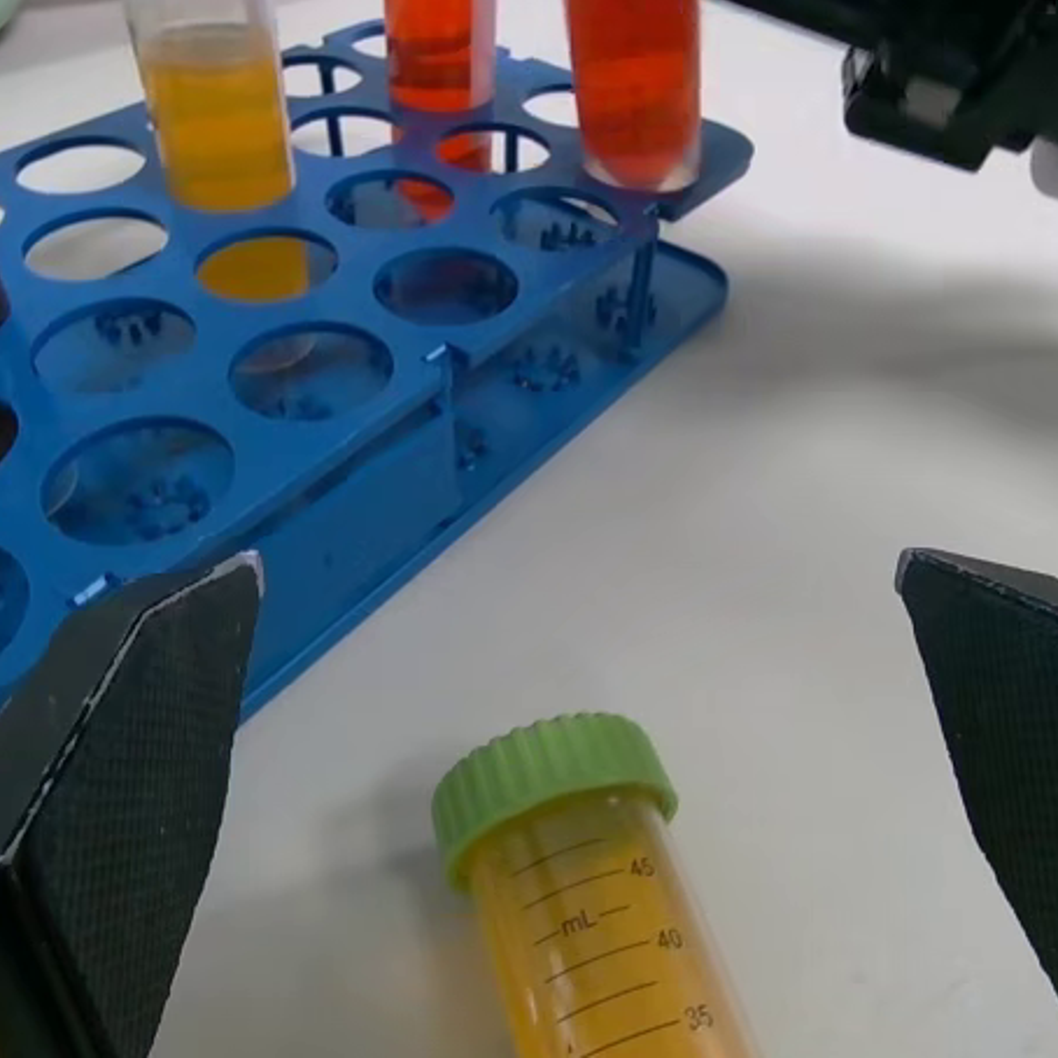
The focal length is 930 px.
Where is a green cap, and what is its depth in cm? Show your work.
Location: (555, 777)
Opposite edges: (434, 826), (653, 752)
Apparent size = √((653 - 434)² + (826 - 752)²) = 231 px
True size ≈ 3.5 cm
Distance = focal length · true size / apparent size = 930 · 3.5 / 231 = 14.1 cm
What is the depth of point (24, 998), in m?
0.059
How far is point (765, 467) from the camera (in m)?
0.215
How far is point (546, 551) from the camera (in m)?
0.196
